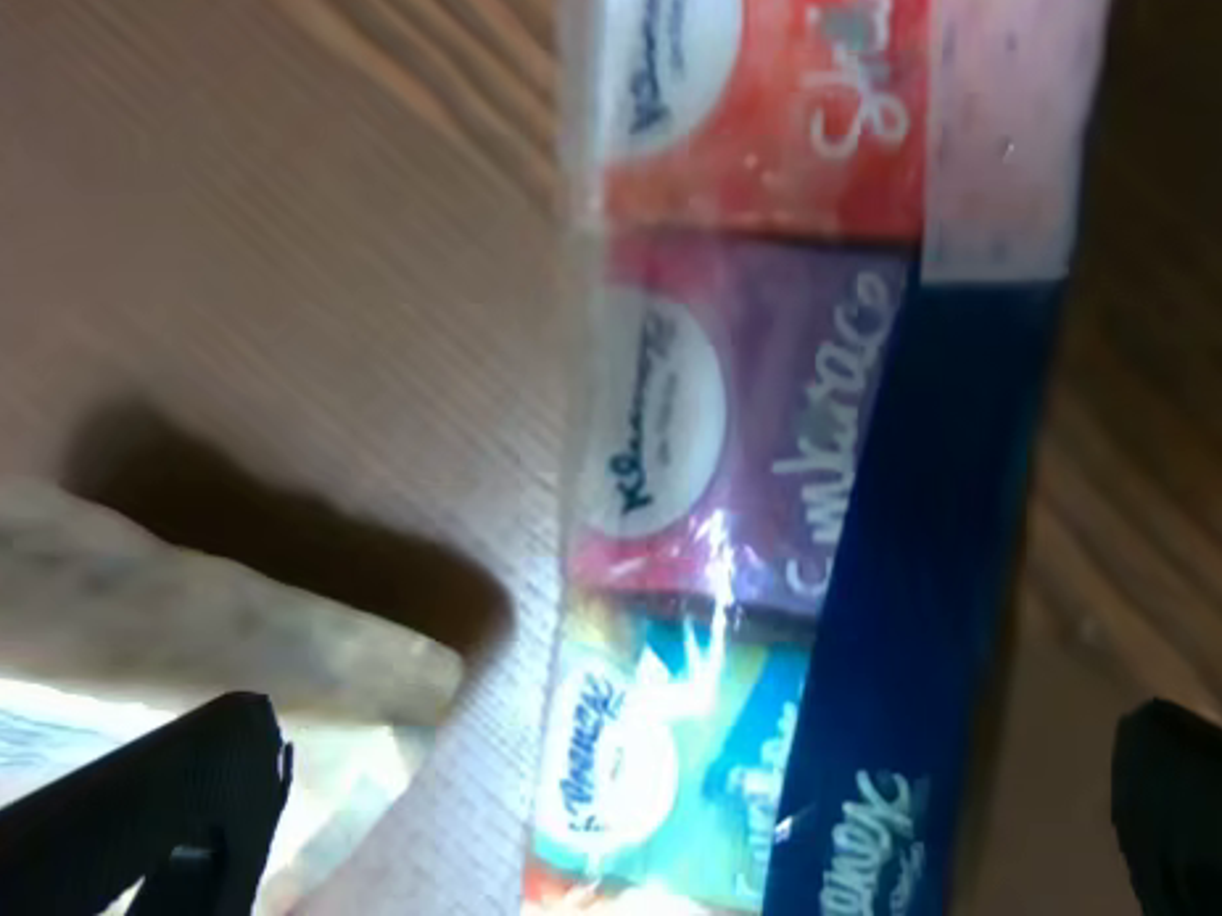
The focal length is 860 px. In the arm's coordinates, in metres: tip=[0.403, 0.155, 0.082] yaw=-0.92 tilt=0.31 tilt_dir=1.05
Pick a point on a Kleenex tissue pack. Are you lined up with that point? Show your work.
Kleenex tissue pack: at (827, 112)
Spot straight below the gripper: (714, 632)
Offset right in the picture ≈ 0.014 m
Offset up in the picture ≈ 0.074 m
Picture right, in the arm's axes = (cos(yaw), sin(yaw)) = (cos(-0.92), sin(-0.92)) = (0.606, -0.796)
Picture up, in the arm's axes = (-sin(yaw), cos(yaw)) = (0.796, 0.606)
Move = offset right * picture right + offset up * picture up = 0.014 * (0.606, -0.796) + 0.074 * (0.796, 0.606) = (0.067, 0.034) m
New position = tip + move = (0.403, 0.155) + (0.067, 0.034) = (0.470, 0.189) m
Length of the move = sqrt(0.067^2 + 0.034^2) = 0.075 m
Lined up (within 0.02 m)? 0.075 >= 0.02, so no
